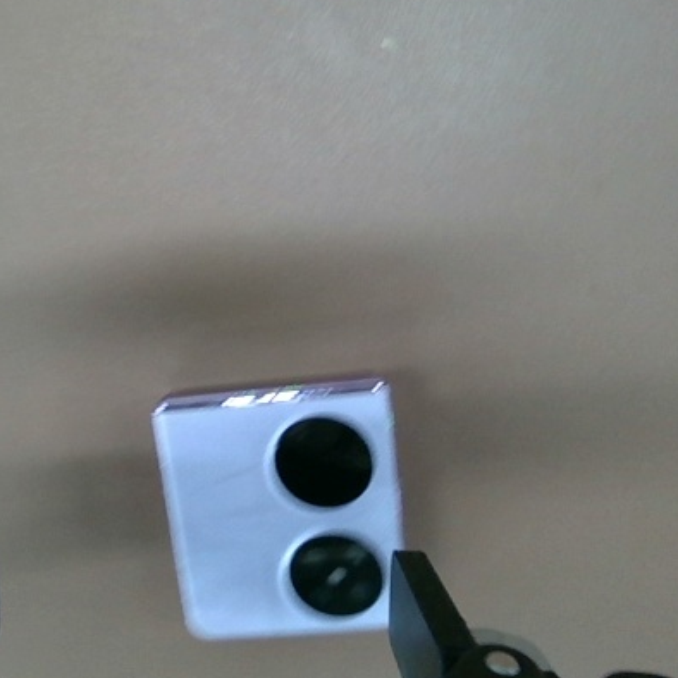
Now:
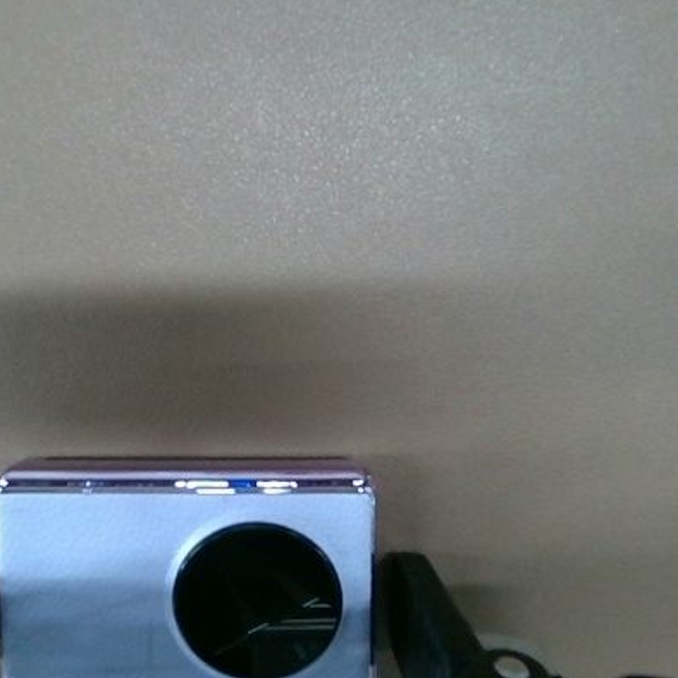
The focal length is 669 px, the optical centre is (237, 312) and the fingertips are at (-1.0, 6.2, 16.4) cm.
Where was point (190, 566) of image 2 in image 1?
[279, 446]
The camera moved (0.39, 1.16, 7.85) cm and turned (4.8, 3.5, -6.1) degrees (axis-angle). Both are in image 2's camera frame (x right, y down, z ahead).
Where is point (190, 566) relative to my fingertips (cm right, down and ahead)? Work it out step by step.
In image 1: (279, 446)
Lens distortion: small
With the camera's turn undone = (279, 446) rotated by (-4.8, -3.5, 6.1) degrees = (221, 507)
Parallax in y = 507 - 566 = -59 px
Pixels from centre = 507 - 312 = 195 px
Depth = (focal length · move down - pixels from centre · move ahead) / parallax = (669 · 1.16 - 195 · 7.85) / (-59) = (776.04 - 1530.75) / (-59) = -754.71 / (-59) = 12.8 cm
Right of the camera = (x - centre x) · depth / focal length = (190 - 237) · 12.8 / 669 = -0.9 cm
Down from the camera = (y - centre y) · depth / focal length = (566 - 312) · 12.8 / 669 = 4.9 cm
Offset = (right, down, depth) - fingertips = (-0.9, 4.9, 12.8) - (-1.0, 6.2, 16.4) = (0.1, -1.3, -3.6) cm
Between the fingers? maybe
